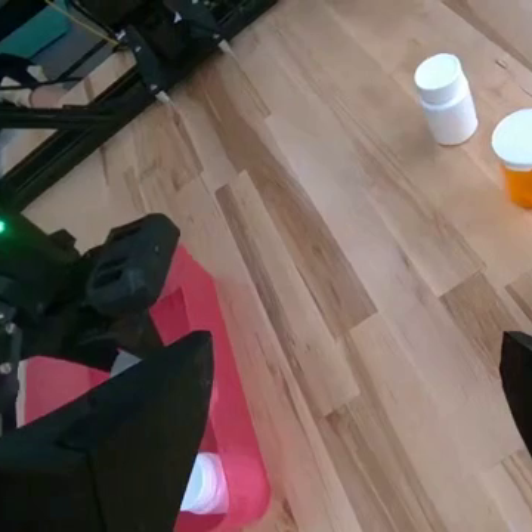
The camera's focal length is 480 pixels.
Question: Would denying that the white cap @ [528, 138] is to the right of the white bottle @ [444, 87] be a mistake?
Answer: yes

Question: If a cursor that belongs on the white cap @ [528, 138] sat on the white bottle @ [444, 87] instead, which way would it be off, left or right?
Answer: left

